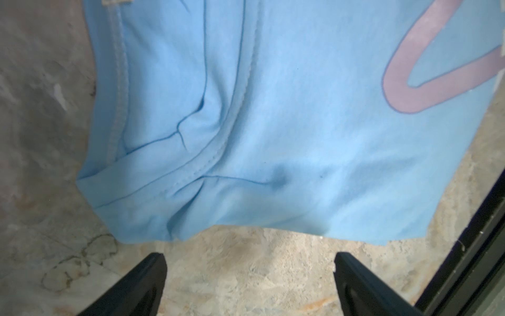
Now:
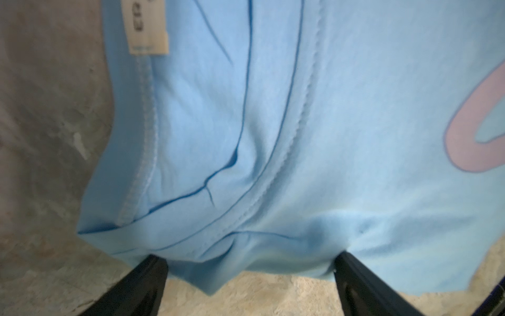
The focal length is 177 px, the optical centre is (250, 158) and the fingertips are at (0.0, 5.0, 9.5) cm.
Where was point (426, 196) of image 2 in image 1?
[372, 140]
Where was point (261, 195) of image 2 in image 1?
[226, 138]
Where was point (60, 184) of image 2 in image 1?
[41, 135]
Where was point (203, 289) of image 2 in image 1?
[177, 236]
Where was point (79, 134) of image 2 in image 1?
[59, 85]
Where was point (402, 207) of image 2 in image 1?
[354, 152]
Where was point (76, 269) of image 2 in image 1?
[57, 222]
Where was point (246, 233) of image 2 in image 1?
[215, 177]
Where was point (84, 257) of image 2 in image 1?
[64, 210]
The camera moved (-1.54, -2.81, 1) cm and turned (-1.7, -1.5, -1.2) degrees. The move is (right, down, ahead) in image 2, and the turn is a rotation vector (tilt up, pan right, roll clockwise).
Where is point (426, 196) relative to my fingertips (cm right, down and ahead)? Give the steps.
Match in image 1: (372, 140)
Lens distortion: small
With the camera's turn undone = (372, 140) rotated by (1.7, 1.5, 1.2) degrees = (380, 137)
Disparity in y = 137 - 196 = -59 px
Pixels from centre = 137 - 158 = -21 px
Depth = (focal length * move down - pixels from centre * move ahead) / disparity = (177 * (-2.81) - (-21) * 1) / (-59) = (-497.37 - (-21)) / (-59) = -476.37 / (-59) = 8.1 cm
Right of the camera ≈ 8.1 cm
Down from the camera ≈ 1.6 cm
From the fingertips = (right, down, depth) - fingertips = (8.1, 1.6, 8.1) - (0.0, 5.0, 9.5) = (8.1, -3.4, -1.4) cm
Between the fingers? no
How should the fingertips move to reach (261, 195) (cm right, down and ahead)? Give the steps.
Match in image 1: (226, 138)
Lens distortion: small
With the camera's turn undone = (226, 138) rotated by (1.7, 1.5, 1.2) degrees = (231, 132)
Disparity in y = 132 - 195 = -63 px
Pixels from centre = 132 - 158 = -26 px
Depth = (focal length * move down - pixels from centre * move ahead) / disparity = (177 * (-2.81) - (-26) * 1) / (-63) = (-497.37 - (-26)) / (-63) = -471.37 / (-63) = 7.5 cm
Right of the camera = (x - centre x) * depth / focal length = (261 - 250) * 7.5 / 177 = 0.5 cm
Down from the camera = (y - centre y) * depth / focal length = (195 - 158) * 7.5 / 177 = 1.6 cm
From the fingertips = (right, down, depth) - fingertips = (0.5, 1.6, 7.5) - (0.0, 5.0, 9.5) = (0.5, -3.4, -2.0) cm
Between the fingers? no
